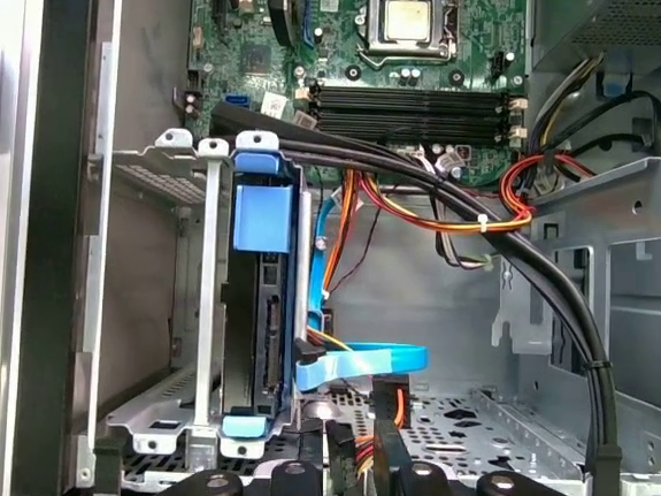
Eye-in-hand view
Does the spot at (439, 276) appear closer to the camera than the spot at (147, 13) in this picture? no
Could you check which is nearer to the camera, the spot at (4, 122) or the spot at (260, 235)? Measured from the camera, the closer of the spot at (4, 122) and the spot at (260, 235) is the spot at (260, 235).
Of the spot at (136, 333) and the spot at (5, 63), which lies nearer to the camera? Measured from the camera, the closer of the spot at (136, 333) and the spot at (5, 63) is the spot at (136, 333).
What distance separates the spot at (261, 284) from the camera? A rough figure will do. In camera coordinates, the spot at (261, 284) has a depth of 0.19 meters.
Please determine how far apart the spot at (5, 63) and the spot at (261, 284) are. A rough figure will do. Between the spot at (5, 63) and the spot at (261, 284), the distance is 0.32 meters.
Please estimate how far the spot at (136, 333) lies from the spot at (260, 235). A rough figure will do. distance from the spot at (136, 333) to the spot at (260, 235) is roughly 0.12 meters
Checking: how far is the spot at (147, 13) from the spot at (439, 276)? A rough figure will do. Measured point to point, the spot at (147, 13) and the spot at (439, 276) are 0.25 meters apart.
